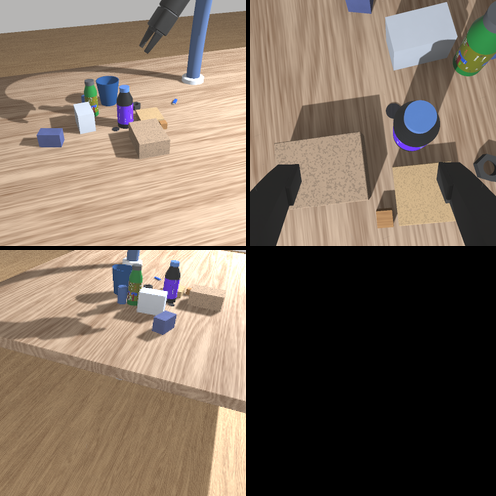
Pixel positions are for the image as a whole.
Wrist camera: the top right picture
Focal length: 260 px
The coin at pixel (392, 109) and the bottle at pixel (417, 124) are fourteen centimetres apart.
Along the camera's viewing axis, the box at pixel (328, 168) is thirty-two centimetres out.
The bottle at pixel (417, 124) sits twenty-four centimetres from the camera.
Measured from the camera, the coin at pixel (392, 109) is thirty-eight centimetres away.
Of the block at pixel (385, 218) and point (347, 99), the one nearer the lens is the block at pixel (385, 218).
